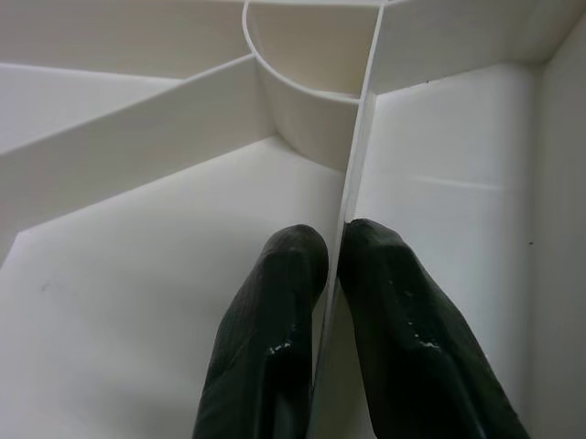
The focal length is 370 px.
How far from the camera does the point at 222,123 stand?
0.138 m

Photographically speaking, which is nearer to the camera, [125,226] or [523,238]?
[523,238]

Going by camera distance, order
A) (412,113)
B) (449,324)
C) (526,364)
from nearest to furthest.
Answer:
(449,324) → (526,364) → (412,113)

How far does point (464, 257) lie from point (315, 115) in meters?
0.064

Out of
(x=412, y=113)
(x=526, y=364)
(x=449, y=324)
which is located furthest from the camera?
(x=412, y=113)

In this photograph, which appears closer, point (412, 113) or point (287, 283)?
point (287, 283)

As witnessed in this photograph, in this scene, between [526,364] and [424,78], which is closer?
[526,364]

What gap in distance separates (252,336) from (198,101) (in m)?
0.095

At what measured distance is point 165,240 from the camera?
148 mm

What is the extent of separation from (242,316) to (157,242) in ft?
0.315

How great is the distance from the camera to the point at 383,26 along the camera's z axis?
4.60 inches

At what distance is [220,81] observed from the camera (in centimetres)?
12.6

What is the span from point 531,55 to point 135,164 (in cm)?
15.1

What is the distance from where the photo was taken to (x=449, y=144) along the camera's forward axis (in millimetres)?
127

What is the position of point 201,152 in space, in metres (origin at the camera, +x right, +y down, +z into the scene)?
(-0.039, -0.025, 0.148)

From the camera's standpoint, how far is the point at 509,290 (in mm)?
107

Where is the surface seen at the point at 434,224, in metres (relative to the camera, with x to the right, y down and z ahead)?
(0.043, 0.003, 0.118)

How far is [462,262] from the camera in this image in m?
0.113

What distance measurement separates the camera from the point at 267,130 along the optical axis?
146 mm

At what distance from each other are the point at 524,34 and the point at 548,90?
0.020 meters

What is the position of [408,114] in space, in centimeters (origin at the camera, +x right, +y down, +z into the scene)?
(3.9, -3.7, 13.5)

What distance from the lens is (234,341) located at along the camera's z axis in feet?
0.204

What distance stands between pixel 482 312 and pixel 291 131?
8.6 centimetres
